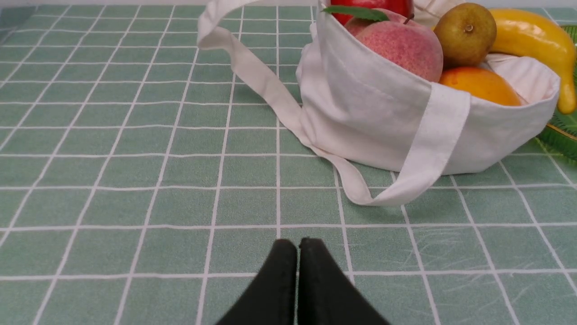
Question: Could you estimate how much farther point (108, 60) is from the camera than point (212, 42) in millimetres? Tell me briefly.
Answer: Roughly 111 millimetres.

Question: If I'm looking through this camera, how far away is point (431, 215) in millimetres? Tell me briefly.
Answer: Maybe 304 millimetres.

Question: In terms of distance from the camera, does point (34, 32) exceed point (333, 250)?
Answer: Yes

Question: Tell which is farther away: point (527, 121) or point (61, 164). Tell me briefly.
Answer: I think point (61, 164).

